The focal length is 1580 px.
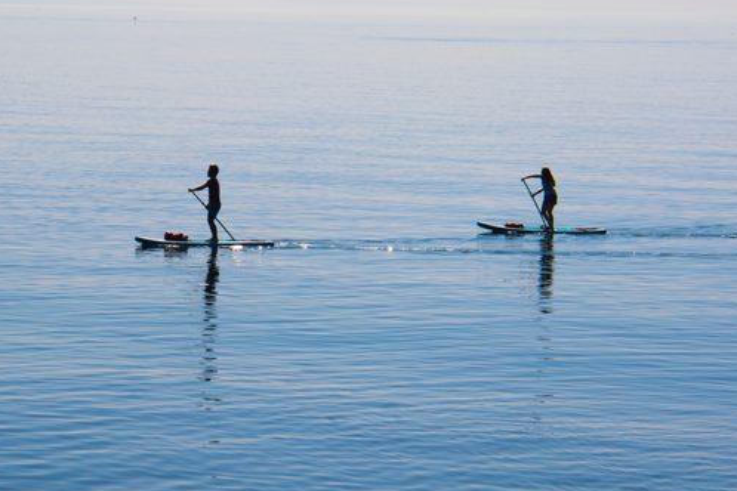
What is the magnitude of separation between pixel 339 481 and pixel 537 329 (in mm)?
13558

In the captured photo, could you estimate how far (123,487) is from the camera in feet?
84.0

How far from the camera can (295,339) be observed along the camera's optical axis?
1448 inches

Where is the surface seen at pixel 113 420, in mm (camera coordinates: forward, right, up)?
(29305, -4721, -3243)

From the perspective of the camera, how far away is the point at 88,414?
97.1ft

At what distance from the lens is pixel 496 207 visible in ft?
210

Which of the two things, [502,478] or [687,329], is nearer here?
[502,478]

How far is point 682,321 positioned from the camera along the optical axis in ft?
131

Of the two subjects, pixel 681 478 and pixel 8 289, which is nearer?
pixel 681 478

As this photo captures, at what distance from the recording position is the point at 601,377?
110ft

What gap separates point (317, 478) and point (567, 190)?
45.6 m

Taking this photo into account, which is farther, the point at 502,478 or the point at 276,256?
the point at 276,256

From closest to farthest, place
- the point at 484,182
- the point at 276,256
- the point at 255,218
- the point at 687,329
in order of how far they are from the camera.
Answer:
the point at 687,329 < the point at 276,256 < the point at 255,218 < the point at 484,182

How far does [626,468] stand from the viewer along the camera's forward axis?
27.1 metres

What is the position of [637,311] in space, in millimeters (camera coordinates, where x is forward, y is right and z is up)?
(41144, 6975, -1710)

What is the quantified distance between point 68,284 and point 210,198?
6683mm

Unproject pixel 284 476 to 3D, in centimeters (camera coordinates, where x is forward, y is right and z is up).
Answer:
(2628, -139, -384)

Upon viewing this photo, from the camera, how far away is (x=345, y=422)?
29.4 metres

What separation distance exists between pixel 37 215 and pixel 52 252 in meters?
9.18

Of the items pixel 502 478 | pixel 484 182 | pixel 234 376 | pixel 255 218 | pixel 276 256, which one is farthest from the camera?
pixel 484 182

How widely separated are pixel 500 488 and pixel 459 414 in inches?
169

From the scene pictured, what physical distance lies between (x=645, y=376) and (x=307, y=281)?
44.5ft

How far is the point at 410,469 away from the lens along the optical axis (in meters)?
26.8
